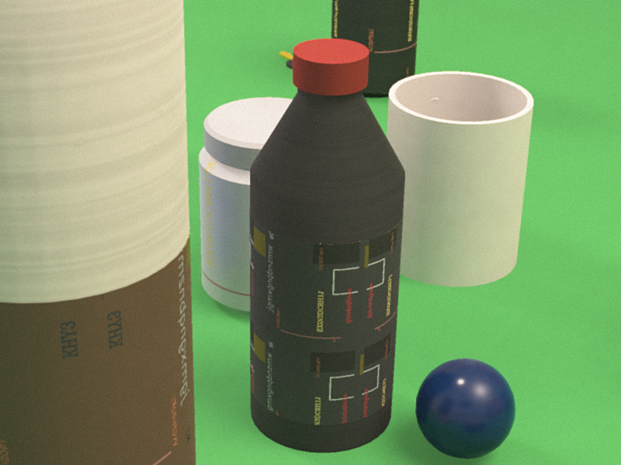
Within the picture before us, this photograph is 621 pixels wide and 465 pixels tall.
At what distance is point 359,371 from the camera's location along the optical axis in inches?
21.21

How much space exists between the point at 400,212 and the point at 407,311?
0.148 m

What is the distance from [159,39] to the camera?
13.74 inches

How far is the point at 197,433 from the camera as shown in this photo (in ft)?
1.852

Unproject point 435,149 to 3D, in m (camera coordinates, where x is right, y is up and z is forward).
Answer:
(0.064, 0.043, 0.652)

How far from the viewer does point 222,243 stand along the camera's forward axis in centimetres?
63.7

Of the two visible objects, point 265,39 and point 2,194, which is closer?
point 2,194

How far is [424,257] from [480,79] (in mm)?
106

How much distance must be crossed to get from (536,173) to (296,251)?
34.4 centimetres

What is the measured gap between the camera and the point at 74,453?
0.386 m

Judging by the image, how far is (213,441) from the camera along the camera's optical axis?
1.837ft

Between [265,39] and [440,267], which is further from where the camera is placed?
[265,39]

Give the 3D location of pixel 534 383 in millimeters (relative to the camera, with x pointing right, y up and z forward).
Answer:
(106, -71, 605)

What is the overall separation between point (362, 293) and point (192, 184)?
0.961 ft

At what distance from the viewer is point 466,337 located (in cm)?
64.0

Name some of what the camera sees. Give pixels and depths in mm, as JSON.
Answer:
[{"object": "mug", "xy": [460, 174], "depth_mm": 655}]

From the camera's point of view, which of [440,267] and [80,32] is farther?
[440,267]

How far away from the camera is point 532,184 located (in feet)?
2.636
